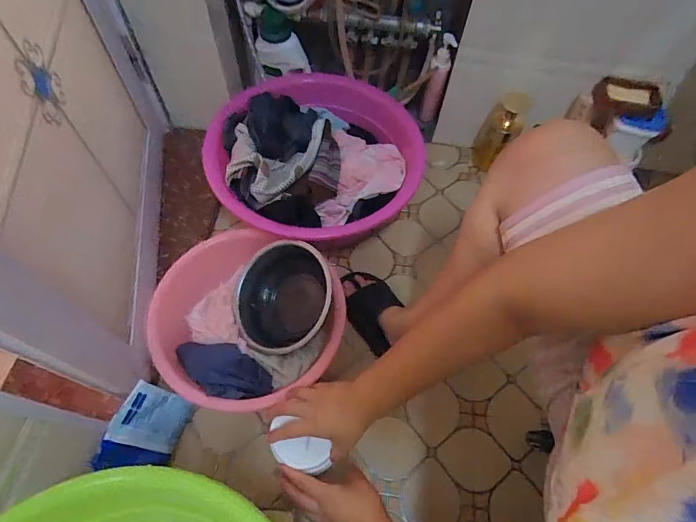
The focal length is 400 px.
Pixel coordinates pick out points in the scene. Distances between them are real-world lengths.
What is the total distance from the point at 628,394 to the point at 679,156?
34.08 inches

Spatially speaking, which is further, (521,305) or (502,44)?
(502,44)

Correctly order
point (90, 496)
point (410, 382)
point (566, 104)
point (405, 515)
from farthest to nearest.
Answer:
point (566, 104) > point (405, 515) > point (410, 382) > point (90, 496)

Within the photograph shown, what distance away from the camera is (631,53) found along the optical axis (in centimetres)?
78.4

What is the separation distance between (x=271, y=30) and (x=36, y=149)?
1.705ft

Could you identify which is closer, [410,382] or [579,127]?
[410,382]

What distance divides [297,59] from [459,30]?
1.199ft

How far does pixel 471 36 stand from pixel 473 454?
0.85 m

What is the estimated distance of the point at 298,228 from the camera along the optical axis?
2.358ft

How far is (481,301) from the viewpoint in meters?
0.39

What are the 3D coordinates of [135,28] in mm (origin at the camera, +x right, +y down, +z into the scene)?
(-435, -476, 817)

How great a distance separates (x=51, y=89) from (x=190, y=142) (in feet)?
1.51

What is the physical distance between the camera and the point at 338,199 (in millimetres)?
793

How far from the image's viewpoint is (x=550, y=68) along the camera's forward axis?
847 mm

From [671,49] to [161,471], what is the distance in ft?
3.53

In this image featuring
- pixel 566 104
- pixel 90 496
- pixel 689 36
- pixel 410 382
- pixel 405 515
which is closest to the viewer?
pixel 90 496

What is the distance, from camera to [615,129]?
838mm

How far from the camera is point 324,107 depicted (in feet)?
3.06

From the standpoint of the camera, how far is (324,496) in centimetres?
52.0

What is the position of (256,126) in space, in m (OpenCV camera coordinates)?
(-0.191, -0.280, 0.828)

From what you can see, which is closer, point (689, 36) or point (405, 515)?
point (405, 515)

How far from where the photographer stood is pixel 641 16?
0.73m

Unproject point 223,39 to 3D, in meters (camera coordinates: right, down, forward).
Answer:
(-0.280, -0.498, 0.894)
